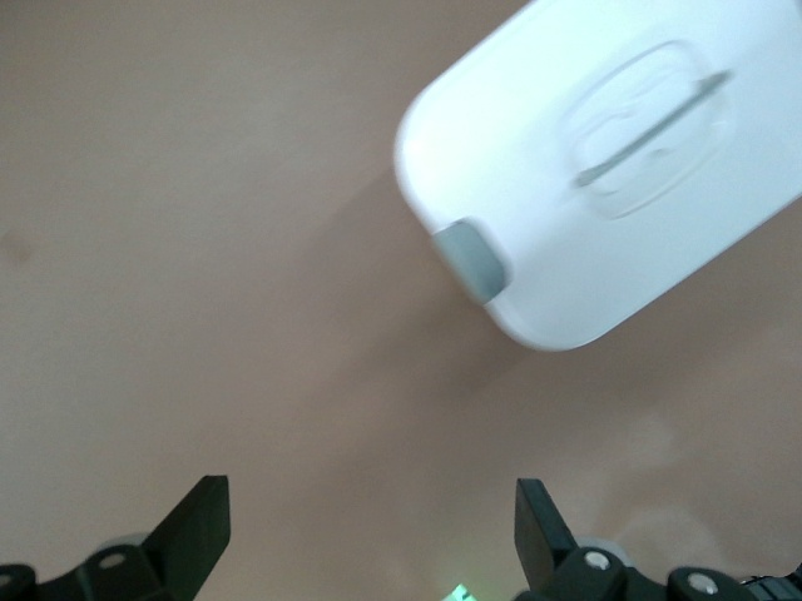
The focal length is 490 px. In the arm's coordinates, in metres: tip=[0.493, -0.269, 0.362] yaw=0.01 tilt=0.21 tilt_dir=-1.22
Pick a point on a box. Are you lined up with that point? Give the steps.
Box: pixel (602, 174)
Spot straight below the gripper: (370, 268)
Offset right in the image ≈ 0.177 m
Offset up in the image ≈ 0.096 m
Image right, in the arm's axes = (cos(yaw), sin(yaw)) = (cos(0.01), sin(0.01)) = (1.000, 0.010)
Image up, in the arm's axes = (-sin(yaw), cos(yaw)) = (-0.010, 1.000)
Move = offset right × image right + offset up × image up = 0.177 × (1.000, 0.010) + 0.096 × (-0.010, 1.000) = (0.176, 0.098) m
Goal = tip + move = (0.493, -0.269) + (0.176, 0.098) = (0.669, -0.171) m
Distance to move = √(0.176² + 0.098²) = 0.201 m
Lined up (within 0.02 m)? 0.201 ≥ 0.02, so no
